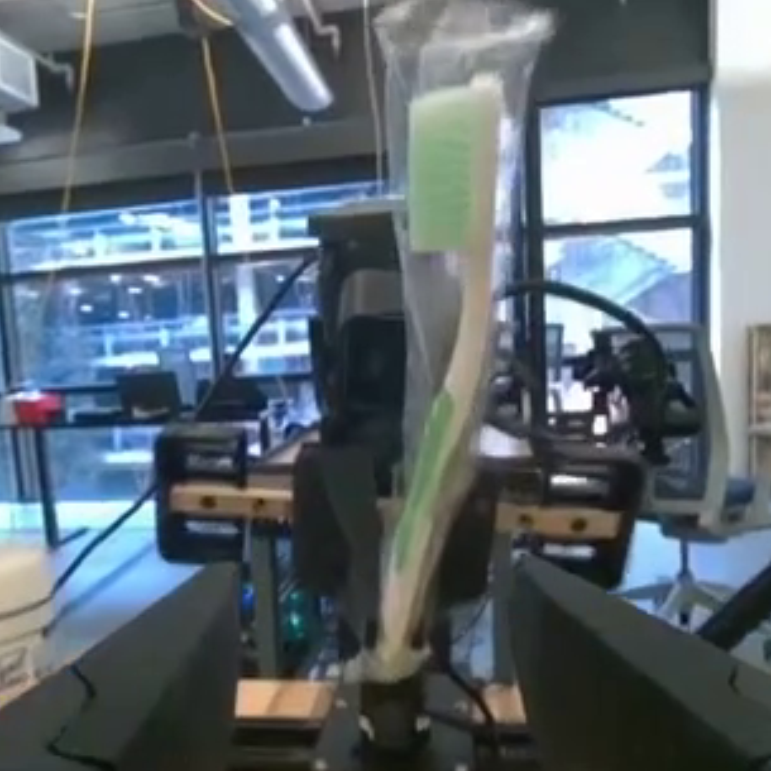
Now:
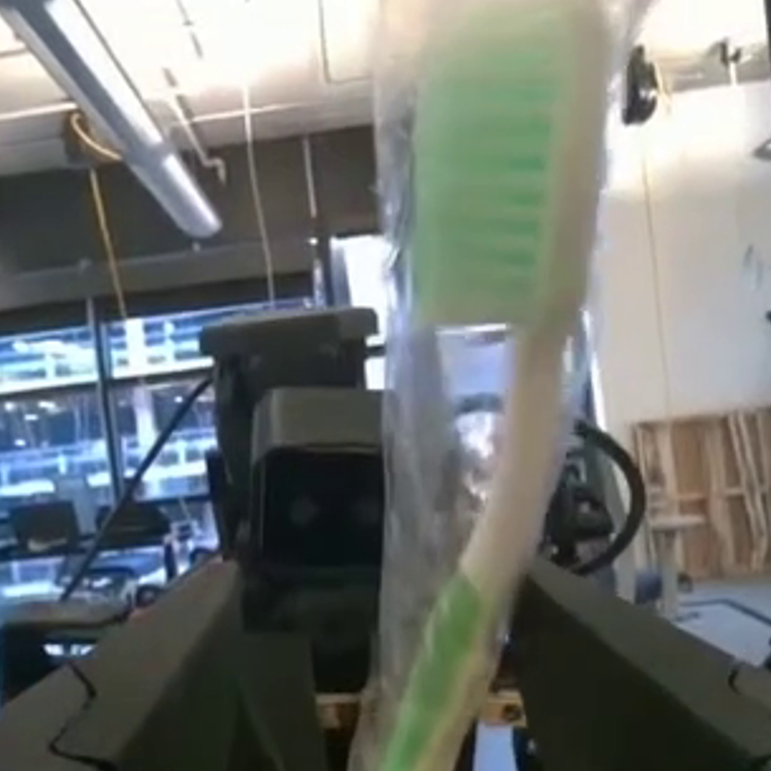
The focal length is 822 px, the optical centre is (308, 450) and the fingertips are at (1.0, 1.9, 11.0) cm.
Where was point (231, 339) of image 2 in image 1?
[333, 225]
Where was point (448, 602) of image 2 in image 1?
[436, 411]
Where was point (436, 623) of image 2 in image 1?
[429, 426]
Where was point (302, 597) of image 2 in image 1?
[374, 426]
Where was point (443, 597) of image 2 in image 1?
[434, 408]
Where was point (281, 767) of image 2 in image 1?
[351, 539]
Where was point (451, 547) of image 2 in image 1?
[440, 372]
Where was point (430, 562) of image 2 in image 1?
[428, 384]
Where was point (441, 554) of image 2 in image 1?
[433, 378]
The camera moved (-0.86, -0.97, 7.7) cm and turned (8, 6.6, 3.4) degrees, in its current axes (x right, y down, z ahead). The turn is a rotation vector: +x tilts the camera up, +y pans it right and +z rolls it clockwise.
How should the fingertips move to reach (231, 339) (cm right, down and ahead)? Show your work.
Match in image 1: (333, 225)
Lens distortion: small
With the camera's turn undone = (333, 225) rotated by (-8, -6.6, -3.4) degrees = (229, 346)
Disparity in y = 346 − 339 = 7 px, too small to triangulate
Depth by eye ≈ 28.3 cm
Right of the camera = (x − centre x) × depth / focal length = (231 − 308) × 28.3 / 822 = -2.7 cm
Down from the camera = (y − centre y) × depth / focal length = (339 − 450) × 28.3 / 822 = -3.8 cm
Offset = (right, down, depth) − fingertips = (-2.7, -3.8, 28.3) − (1.0, 1.9, 11.0) = (-3.7, -5.7, 17.3) cm
Would closing now pinch that exact spot? no
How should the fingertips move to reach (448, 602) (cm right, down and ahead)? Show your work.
Match in image 1: (436, 411)
Lens distortion: small
With the camera's turn undone = (436, 411) rotated by (-8, -6.6, -3.4) degrees = (341, 521)
Disparity in x = 341 − 448 = -107 px
Pixels from centre = 341 − 308 = 33 px
Depth = (focal length × move right − pixels from centre × move ahead) / disparity = (822 × (-0.86) − 33 × 7.7) / (-107) = (-706.92 − 254.1) / (-107) = -961.02 / (-107) = 9.0 cm
Right of the camera = (x − centre x) × depth / focal length = (448 − 308) × 9.0 / 822 = 1.5 cm
Down from the camera = (y − centre y) × depth / focal length = (602 − 450) × 9.0 / 822 = 1.7 cm
Offset = (right, down, depth) − fingertips = (1.5, 1.7, 9.0) − (1.0, 1.9, 11.0) = (0.5, -0.2, -2.0) cm
Would closing now pinch that exact spot? yes
